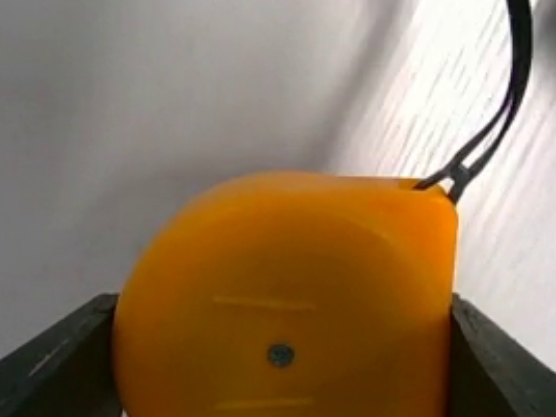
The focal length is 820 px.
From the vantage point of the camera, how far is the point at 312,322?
0.419 feet

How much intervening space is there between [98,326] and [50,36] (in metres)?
0.086

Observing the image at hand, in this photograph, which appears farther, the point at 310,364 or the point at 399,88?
the point at 399,88

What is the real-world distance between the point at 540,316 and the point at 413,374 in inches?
3.51

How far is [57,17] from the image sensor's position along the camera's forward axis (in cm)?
18.7

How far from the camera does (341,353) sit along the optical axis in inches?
5.06

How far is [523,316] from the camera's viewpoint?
205mm

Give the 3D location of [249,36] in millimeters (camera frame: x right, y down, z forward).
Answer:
(-6, -39, 188)

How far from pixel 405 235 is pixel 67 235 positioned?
10.2 cm

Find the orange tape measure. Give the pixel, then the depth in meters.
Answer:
(289, 339), 0.129 meters

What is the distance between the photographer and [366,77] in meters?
0.190

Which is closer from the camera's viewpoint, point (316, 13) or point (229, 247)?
point (229, 247)

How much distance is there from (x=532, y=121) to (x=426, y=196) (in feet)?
0.246

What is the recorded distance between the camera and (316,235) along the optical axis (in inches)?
4.90

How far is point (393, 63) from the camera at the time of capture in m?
0.189

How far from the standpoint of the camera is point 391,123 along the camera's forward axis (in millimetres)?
193

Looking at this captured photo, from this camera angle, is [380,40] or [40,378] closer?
[40,378]

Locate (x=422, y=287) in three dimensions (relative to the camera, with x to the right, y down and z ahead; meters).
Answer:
(0.023, 0.012, 0.126)
